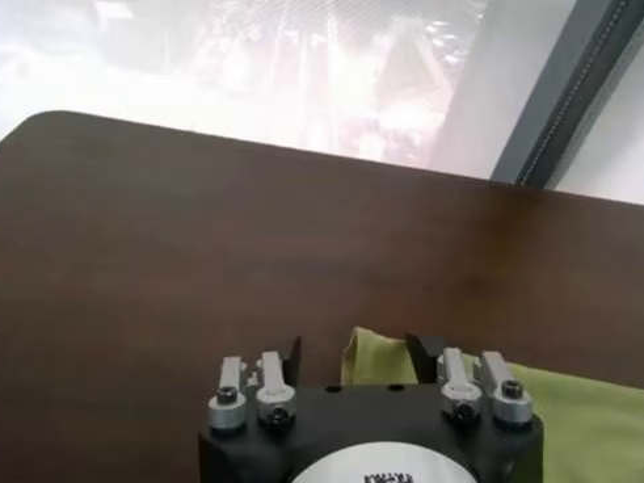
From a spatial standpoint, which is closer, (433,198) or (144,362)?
(144,362)

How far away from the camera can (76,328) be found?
0.229 meters

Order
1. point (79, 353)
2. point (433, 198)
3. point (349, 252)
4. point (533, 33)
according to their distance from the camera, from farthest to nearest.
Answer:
point (533, 33) → point (433, 198) → point (349, 252) → point (79, 353)

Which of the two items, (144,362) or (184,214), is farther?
(184,214)

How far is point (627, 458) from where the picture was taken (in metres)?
0.214

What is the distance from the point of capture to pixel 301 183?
13.90 inches

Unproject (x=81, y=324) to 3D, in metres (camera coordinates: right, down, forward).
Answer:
(-0.126, 0.044, 0.231)

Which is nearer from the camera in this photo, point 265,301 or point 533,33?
point 265,301

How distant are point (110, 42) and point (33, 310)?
33.1 centimetres

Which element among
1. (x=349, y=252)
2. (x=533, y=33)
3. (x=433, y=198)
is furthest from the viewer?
(x=533, y=33)

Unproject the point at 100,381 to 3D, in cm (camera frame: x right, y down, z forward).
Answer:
(-10.7, 6.7, 21.1)

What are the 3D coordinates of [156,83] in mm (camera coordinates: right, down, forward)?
(-181, -173, 480)

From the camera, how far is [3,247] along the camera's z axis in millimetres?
262

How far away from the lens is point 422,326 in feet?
0.864

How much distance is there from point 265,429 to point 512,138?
19.65 inches

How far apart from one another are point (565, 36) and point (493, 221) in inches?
10.09

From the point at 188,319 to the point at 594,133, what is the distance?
0.538 meters

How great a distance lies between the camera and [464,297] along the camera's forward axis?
0.286 m

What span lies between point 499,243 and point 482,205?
48 millimetres

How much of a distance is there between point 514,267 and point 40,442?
0.302 meters

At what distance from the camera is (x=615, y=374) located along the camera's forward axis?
0.256 metres

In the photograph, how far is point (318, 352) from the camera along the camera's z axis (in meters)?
0.239

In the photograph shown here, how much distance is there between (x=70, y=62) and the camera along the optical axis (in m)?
0.462
